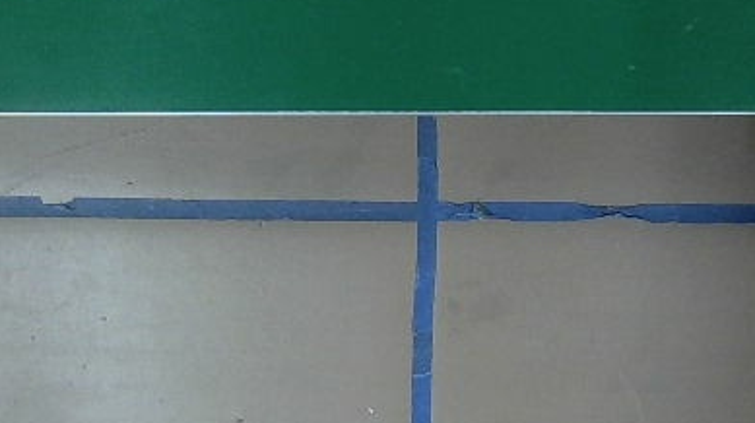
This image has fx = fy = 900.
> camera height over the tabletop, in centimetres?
44.6 cm
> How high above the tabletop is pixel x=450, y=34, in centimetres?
7.4 cm
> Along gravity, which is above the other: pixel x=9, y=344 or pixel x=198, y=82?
pixel x=198, y=82
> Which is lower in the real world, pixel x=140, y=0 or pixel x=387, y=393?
pixel x=387, y=393
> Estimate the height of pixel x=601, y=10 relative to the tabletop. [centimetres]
7.4 cm
